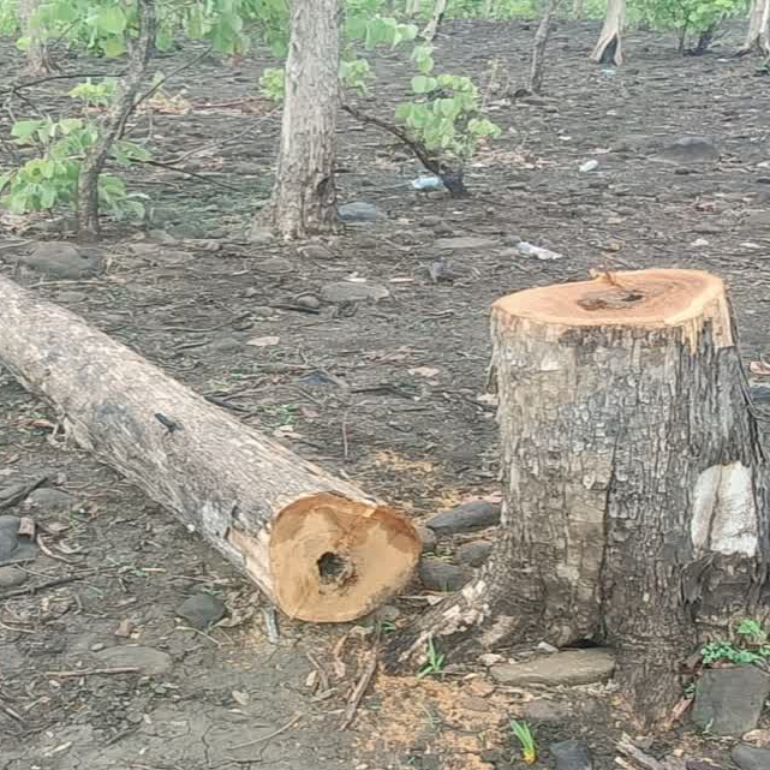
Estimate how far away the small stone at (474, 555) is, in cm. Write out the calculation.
Endpoints: (455, 553), (490, 553)
Actual span ≈ 10.0 cm
Apparent span = 490 - 455 = 35 px
Focal length ≈ 1130 px
Depth = focal length · actual span / apparent span = 1130 · 10.0 / 35 = 322.9 cm
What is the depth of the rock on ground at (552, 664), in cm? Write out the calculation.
Endpoints: (489, 672), (615, 665)
Actual span ≈ 29.0 cm
Apparent span = √((615 - 489)² + (672 - 665)²) = 126 px
Depth = focal length · actual span / apparent span = 1130 · 29.0 / 126 = 260.1 cm
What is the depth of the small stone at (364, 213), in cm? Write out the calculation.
Endpoints: (338, 216), (386, 213)
Actual span ≈ 30.2 cm
Apparent span = √((386 - 338)² + (216 - 213)²) = 48 px
Depth = focal length · actual span / apparent span = 1130 · 30.2 / 48 = 711.0 cm
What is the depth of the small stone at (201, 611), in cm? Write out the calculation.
Endpoints: (175, 611), (227, 611)
Actual span ≈ 13.8 cm
Apparent span = 227 - 175 = 52 px
Depth = focal length · actual span / apparent span = 1130 · 13.8 / 52 = 299.9 cm
